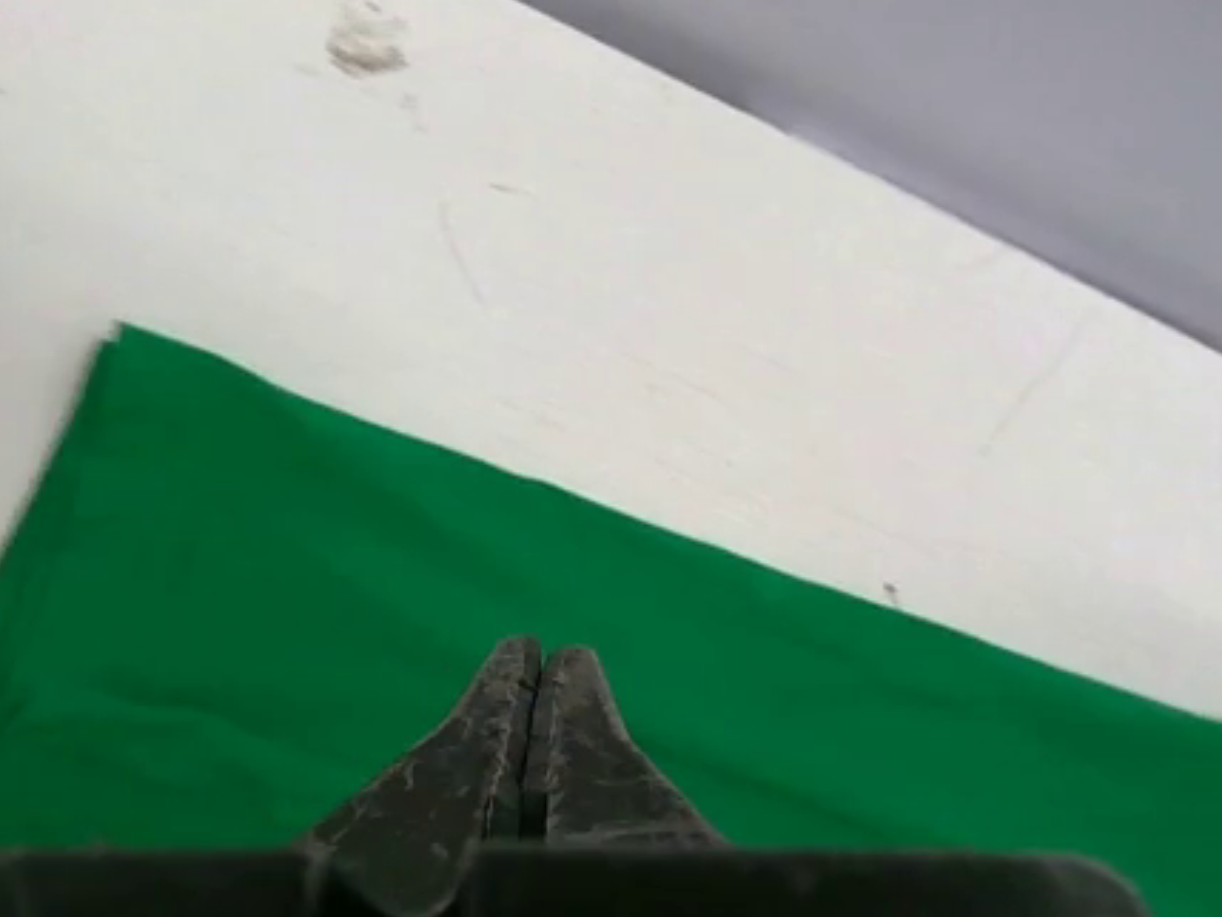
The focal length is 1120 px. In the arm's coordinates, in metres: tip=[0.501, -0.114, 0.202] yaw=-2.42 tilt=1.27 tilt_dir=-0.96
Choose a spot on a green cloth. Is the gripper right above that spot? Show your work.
Green cloth: at (252, 590)
Where the gripper would land: (350, 829)
Offset right in the picture ~ -0.033 m
Offset up in the picture ~ 0.065 m
Picture right, in the arm's axes = (cos(yaw), sin(yaw)) = (cos(-2.42), sin(-2.42)) = (-0.751, -0.661)
Picture up, in the arm's axes = (-sin(yaw), cos(yaw)) = (0.661, -0.751)
Move = offset right * picture right + offset up * picture up = -0.033 * (-0.751, -0.661) + 0.065 * (0.661, -0.751) = (0.068, -0.027) m
New position = tip + move = (0.501, -0.114) + (0.068, -0.027) = (0.569, -0.141) m
Length of the move = sqrt(0.068**2 + (-0.027)**2) = 0.073 m
Lined up (within 0.02 m)? 0.073 >= 0.02, so no
